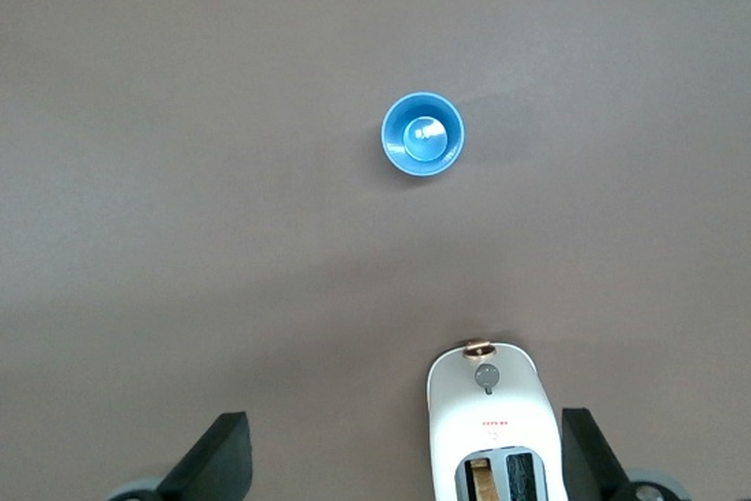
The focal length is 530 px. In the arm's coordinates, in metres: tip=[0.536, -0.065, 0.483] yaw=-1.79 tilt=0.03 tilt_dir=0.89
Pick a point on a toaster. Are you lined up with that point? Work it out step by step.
Toaster: at (493, 445)
Spot straight below the gripper: (439, 234)
Gap right in the image ≈ 0.052 m
Gap up in the image ≈ -0.184 m
Image right, in the arm's axes = (cos(yaw), sin(yaw)) = (cos(-1.79), sin(-1.79)) = (-0.217, -0.976)
Image up, in the arm's axes = (-sin(yaw), cos(yaw)) = (0.976, -0.217)
Move = gap right · image right + gap up · image up = 0.052 · (-0.217, -0.976) + (-0.184) · (0.976, -0.217) = (-0.191, -0.011) m
Target = tip + move = (0.536, -0.065) + (-0.191, -0.011) = (0.345, -0.076) m
Distance to move = √((-0.191)² + (-0.011)²) = 0.191 m
Lined up (within 0.02 m)? 0.191 ≥ 0.02, so no
